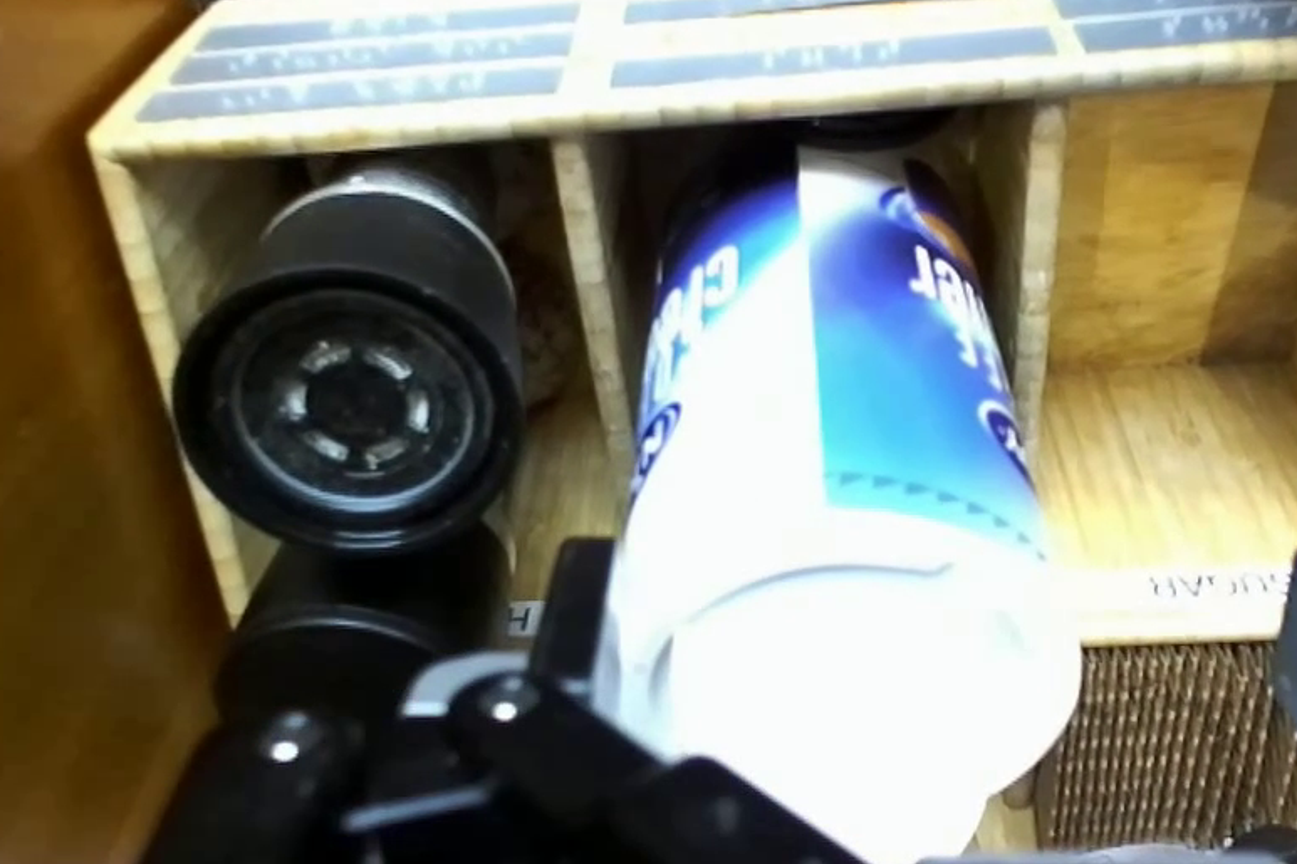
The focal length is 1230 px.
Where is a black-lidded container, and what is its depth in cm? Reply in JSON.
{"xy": [344, 396], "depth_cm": 22.0}
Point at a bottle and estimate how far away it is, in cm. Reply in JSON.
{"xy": [836, 614], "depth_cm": 18.9}
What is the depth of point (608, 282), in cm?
27.9
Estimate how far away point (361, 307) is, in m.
0.21
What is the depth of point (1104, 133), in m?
0.33
